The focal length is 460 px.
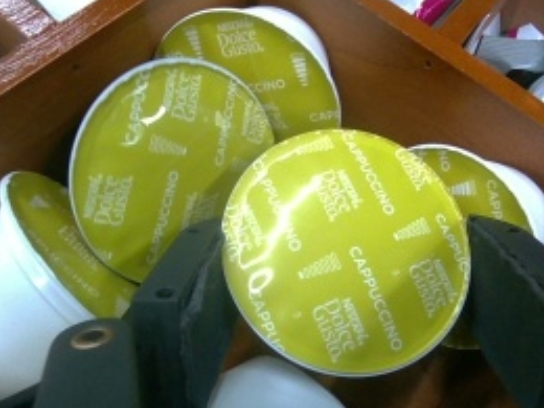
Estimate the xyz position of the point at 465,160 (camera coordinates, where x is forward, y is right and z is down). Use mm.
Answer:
(96, 42, -10)

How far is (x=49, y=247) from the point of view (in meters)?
0.086

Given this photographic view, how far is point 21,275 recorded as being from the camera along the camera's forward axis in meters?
0.082

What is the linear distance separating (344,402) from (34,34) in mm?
116

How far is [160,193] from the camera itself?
0.317 feet

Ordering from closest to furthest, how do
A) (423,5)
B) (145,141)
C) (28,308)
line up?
(28,308) < (145,141) < (423,5)

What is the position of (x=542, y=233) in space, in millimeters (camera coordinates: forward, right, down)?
(108, 68, 7)

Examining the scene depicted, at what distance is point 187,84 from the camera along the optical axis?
107mm

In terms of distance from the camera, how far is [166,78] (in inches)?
4.12

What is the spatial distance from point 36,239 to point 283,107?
6.6 cm

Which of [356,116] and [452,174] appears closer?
[452,174]

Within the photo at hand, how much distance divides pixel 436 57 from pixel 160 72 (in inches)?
2.70

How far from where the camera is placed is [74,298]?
0.079m

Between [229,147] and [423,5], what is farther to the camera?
[423,5]

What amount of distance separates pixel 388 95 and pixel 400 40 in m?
0.018

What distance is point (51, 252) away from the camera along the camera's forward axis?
0.086 meters

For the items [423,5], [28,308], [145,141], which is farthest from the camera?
[423,5]

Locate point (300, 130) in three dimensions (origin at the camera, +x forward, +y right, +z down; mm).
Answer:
(123, 8, -20)

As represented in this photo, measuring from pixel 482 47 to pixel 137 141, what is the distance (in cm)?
9.0

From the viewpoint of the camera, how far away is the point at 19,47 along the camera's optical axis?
0.100 metres

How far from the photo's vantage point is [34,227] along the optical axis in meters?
0.088

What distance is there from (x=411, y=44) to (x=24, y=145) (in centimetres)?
9.6

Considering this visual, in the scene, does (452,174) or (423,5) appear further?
(423,5)
